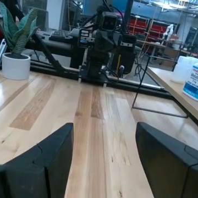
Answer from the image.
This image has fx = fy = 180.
Prompt: Pick the farther one: the spot at pixel (14, 130) or the spot at pixel (185, 141).
Response: The spot at pixel (185, 141), it's more distant.

Prompt: Which is at less depth: the spot at pixel (170, 46) or the spot at pixel (88, 136)?
Response: the spot at pixel (88, 136)

Prompt: Checking: how far is the spot at pixel (118, 27) from my camera right now?
Response: It's about 58.6 cm away.

Prompt: Estimate the distance from the camera to the spot at pixel (177, 142).
Response: Roughly 7.9 cm.

